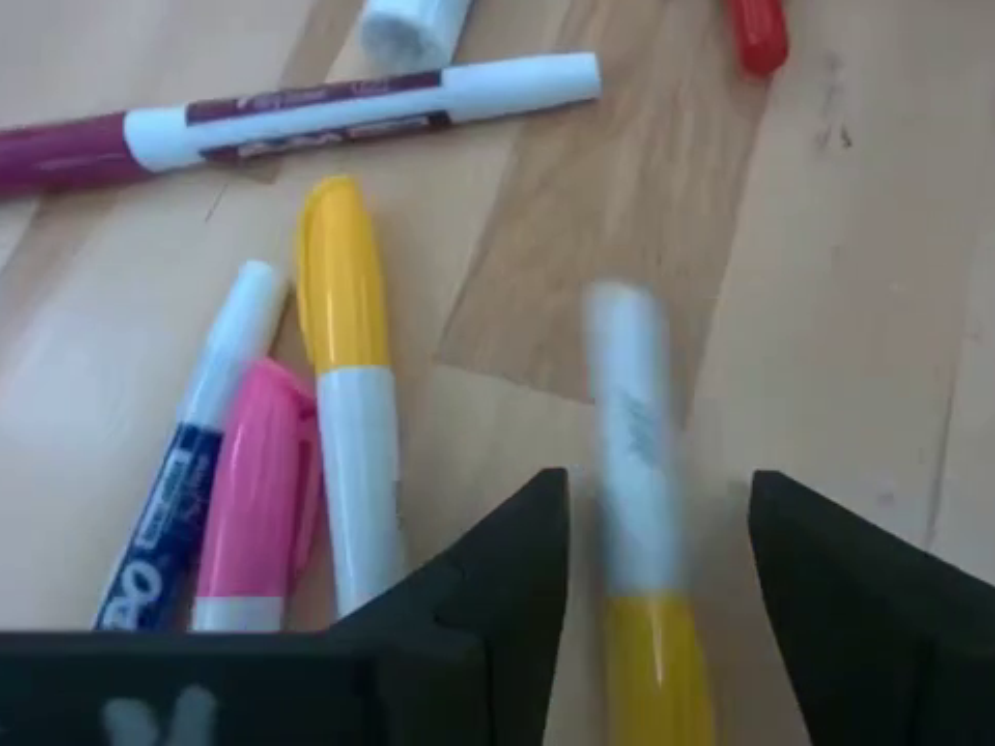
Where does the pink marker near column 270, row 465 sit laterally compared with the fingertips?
6.2 cm to the left to line up with the pink marker near column 270, row 465.

